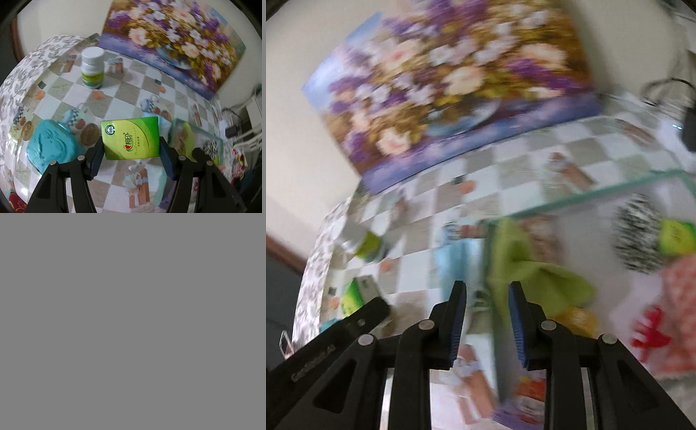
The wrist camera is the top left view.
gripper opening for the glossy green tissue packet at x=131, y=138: 6 centimetres
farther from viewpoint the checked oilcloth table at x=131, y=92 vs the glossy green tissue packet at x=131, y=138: The checked oilcloth table
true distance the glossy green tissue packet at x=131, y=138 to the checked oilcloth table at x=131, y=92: 20 centimetres
